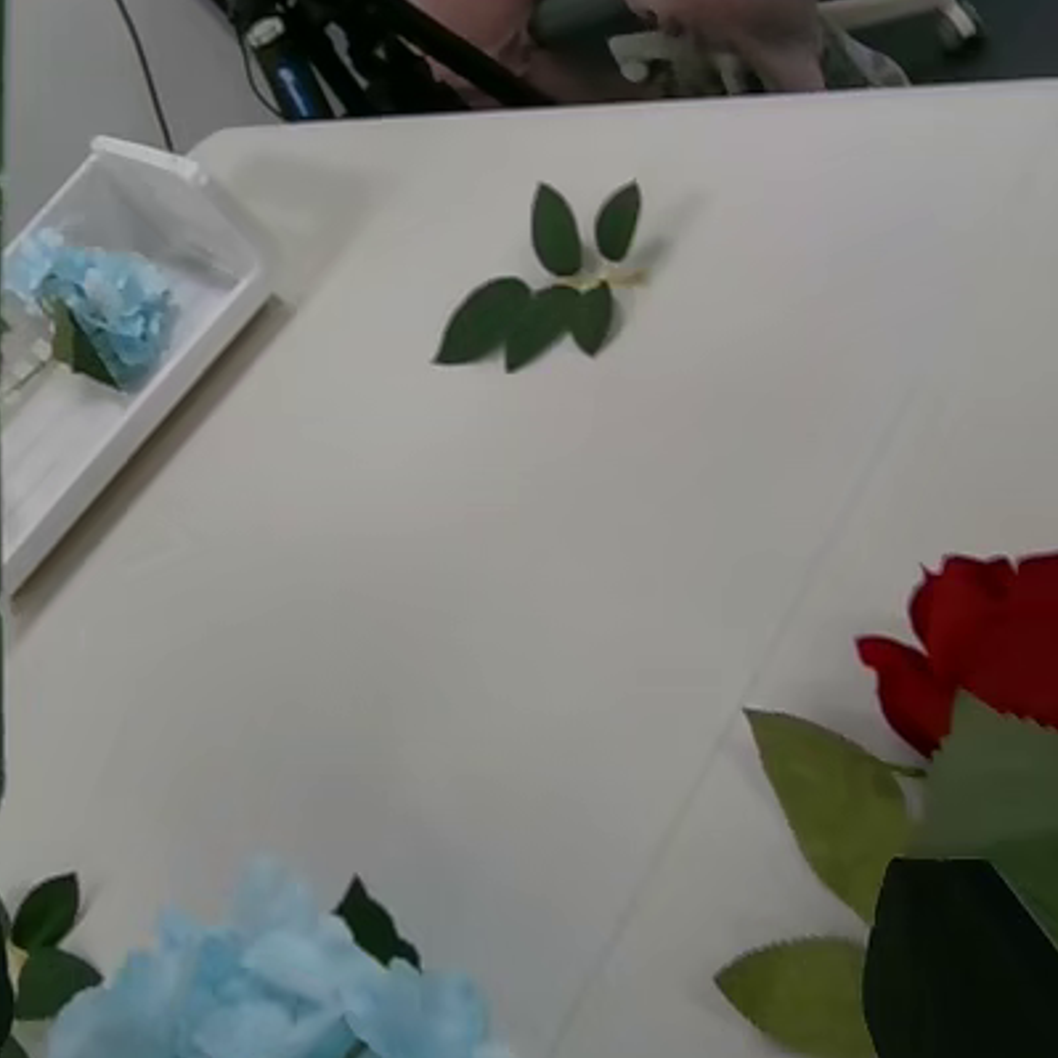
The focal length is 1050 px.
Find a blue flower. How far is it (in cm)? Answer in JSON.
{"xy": [91, 293], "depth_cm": 82.3}
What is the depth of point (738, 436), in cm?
45.8
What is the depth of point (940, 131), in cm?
49.5
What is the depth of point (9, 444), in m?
0.922
